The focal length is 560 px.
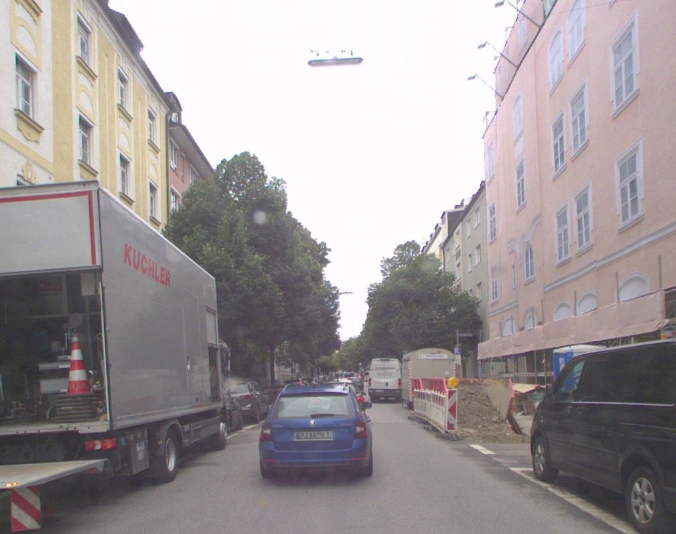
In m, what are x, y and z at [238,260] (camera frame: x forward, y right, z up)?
(23.70, -4.15, 0.19)

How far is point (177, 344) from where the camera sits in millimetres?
9419

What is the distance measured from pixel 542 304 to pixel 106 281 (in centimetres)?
1848

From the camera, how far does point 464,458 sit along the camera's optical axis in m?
10.3

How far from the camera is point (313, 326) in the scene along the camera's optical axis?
35.6m

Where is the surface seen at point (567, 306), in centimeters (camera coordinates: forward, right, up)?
(2143, 859, -155)

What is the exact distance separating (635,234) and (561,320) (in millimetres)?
4428

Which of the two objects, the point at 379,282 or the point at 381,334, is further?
the point at 379,282

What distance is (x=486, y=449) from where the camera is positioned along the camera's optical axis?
1153 centimetres

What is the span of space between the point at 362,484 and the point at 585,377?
324 cm

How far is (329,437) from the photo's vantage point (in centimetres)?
767

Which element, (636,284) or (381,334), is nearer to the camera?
(636,284)

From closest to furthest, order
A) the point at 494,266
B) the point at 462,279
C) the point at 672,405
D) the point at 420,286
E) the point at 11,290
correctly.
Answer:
the point at 672,405, the point at 11,290, the point at 494,266, the point at 420,286, the point at 462,279

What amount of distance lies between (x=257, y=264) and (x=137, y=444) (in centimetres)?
1613

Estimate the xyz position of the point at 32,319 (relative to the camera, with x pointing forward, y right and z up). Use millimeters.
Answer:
(8559, -4697, -792)

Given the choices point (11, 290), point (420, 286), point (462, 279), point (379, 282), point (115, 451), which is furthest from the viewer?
point (462, 279)

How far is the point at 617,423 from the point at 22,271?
683cm

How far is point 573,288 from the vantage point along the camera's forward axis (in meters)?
21.1

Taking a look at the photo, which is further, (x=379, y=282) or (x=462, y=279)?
(x=462, y=279)

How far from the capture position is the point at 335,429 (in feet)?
25.2

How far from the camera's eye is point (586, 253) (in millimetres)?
20098

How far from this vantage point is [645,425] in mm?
5437

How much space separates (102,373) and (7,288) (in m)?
3.14
